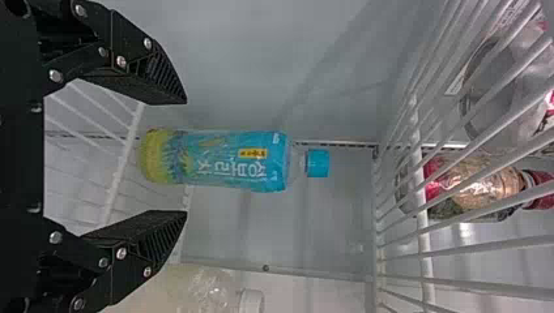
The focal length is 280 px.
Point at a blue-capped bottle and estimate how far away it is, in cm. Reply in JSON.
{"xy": [248, 159], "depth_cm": 28.1}
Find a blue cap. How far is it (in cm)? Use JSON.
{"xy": [318, 162], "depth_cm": 28.7}
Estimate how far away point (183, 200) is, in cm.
43.1
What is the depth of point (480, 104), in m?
0.139
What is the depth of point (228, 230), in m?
0.433
